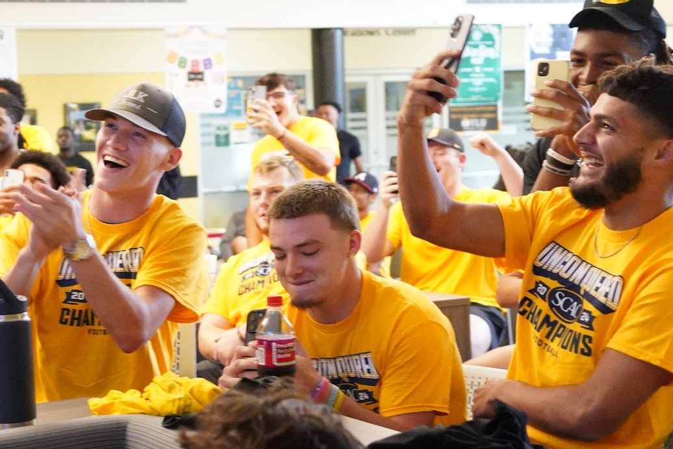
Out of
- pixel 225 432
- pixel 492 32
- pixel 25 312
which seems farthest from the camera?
pixel 492 32

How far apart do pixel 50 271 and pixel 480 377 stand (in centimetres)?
112

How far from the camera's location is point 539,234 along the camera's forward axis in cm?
251

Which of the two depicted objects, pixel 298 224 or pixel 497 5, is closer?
pixel 298 224

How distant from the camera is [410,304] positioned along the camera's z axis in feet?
8.56

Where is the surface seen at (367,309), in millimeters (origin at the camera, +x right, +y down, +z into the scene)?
(66, 188, 2620)

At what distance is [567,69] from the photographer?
9.60 ft

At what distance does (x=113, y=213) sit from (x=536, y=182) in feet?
3.59

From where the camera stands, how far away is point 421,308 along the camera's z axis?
8.55 ft

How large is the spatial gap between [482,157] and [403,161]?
36.0ft

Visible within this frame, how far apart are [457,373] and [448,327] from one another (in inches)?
4.2

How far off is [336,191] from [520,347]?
0.54 meters

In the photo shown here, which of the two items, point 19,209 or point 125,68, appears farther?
point 125,68

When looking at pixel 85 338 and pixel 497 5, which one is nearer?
pixel 85 338

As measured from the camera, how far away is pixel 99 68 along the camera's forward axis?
41.6 ft

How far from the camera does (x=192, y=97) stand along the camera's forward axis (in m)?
9.25

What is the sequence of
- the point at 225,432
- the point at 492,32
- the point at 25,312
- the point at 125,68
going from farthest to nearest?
the point at 125,68
the point at 492,32
the point at 25,312
the point at 225,432

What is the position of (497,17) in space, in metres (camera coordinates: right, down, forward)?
(1.53, -2.00, 11.47)

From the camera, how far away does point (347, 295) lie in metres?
2.63

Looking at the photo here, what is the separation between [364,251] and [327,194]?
7.75 ft

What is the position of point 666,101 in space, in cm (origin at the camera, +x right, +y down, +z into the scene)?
(64, -24, 237)

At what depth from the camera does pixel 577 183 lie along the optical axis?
2.38 meters

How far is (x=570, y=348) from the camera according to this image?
2.33 m
